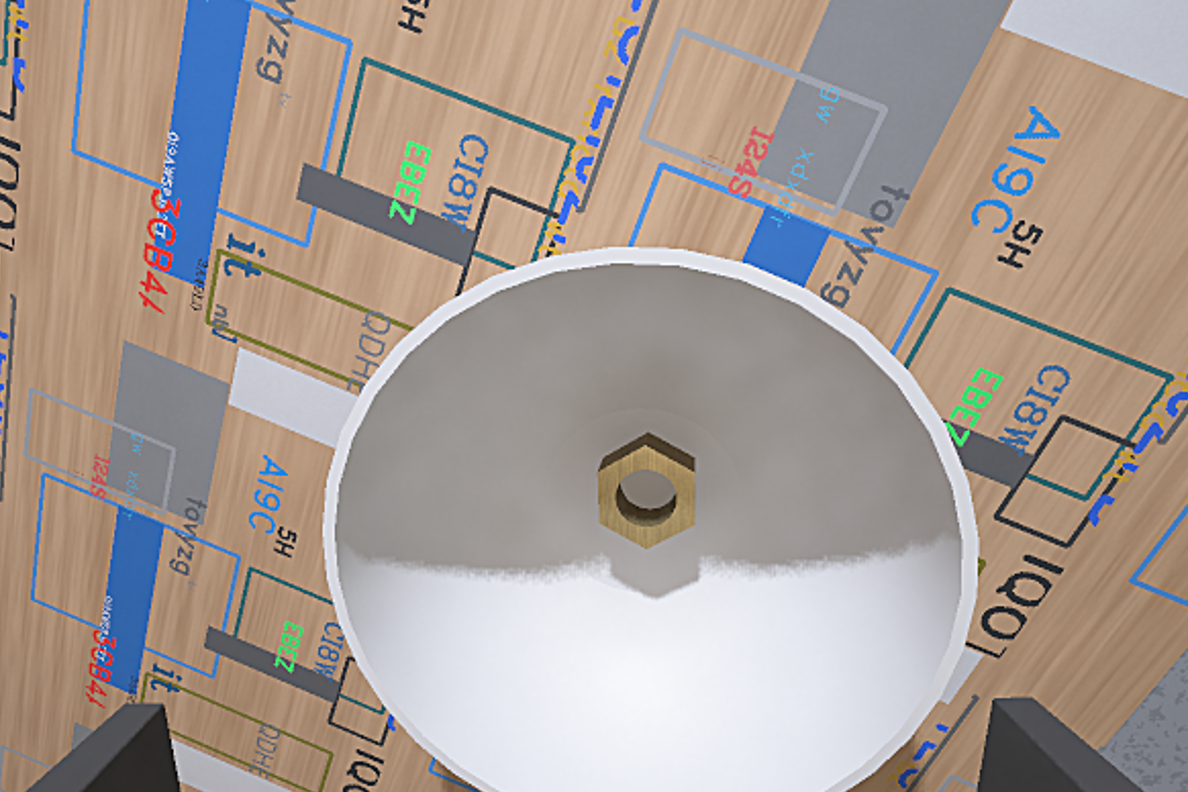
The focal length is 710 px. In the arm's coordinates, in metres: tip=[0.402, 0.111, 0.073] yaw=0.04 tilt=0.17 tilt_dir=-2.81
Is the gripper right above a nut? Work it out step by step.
Nut: pixel (639, 517)
Spot straight below the gripper: (642, 468)
Offset right in the picture ≈ 0.000 m
Offset up in the picture ≈ -0.012 m
Picture right, in the arm's axes = (cos(yaw), sin(yaw)) = (cos(0.04), sin(0.04)) = (0.999, 0.040)
Picture up, in the arm's axes = (-sin(yaw), cos(yaw)) = (-0.040, 0.999)
Move = offset right × picture right + offset up × picture up = 0.000 × (0.999, 0.040) + (-0.012) × (-0.040, 0.999) = (0.000, -0.012) m
Goal = tip + move = (0.402, 0.111) + (0.000, -0.012) = (0.402, 0.099) m
Length of the move = √(0.000² + (-0.012)²) = 0.012 m
Lined up (within 0.02 m)? 0.012 < 0.02, so yes
